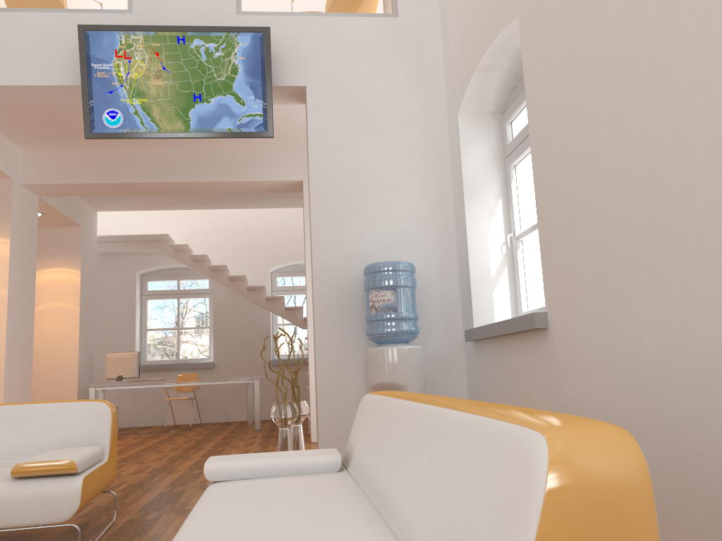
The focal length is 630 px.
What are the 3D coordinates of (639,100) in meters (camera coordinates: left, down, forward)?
(-1.01, -0.62, 2.26)

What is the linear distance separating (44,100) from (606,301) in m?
4.53

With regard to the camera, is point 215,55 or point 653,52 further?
point 215,55

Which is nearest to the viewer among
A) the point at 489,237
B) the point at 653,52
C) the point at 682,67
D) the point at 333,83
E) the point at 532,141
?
the point at 682,67

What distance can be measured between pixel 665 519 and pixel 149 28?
4.44m

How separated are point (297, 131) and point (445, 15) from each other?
7.89ft

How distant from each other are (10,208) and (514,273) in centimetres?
542

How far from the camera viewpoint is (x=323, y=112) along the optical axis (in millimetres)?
4918

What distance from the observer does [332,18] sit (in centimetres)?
506

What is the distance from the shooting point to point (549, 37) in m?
3.02

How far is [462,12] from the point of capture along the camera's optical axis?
451 centimetres

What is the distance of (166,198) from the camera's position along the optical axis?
920cm

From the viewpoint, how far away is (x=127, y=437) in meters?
8.59

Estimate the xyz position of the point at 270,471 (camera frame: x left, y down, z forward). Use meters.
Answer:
(0.35, 0.77, 2.40)

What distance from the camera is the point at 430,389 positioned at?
4650 millimetres

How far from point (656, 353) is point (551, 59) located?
60.8 inches

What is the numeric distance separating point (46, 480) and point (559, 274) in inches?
98.1

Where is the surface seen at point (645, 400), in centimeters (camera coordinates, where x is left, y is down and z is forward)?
(-104, 48, 228)

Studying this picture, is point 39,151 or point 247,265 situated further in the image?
point 247,265

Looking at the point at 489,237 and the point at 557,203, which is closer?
the point at 557,203

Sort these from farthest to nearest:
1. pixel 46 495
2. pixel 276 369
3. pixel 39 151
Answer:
1. pixel 276 369
2. pixel 39 151
3. pixel 46 495

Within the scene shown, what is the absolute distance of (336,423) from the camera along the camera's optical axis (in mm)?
4542

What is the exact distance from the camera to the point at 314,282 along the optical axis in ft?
15.4
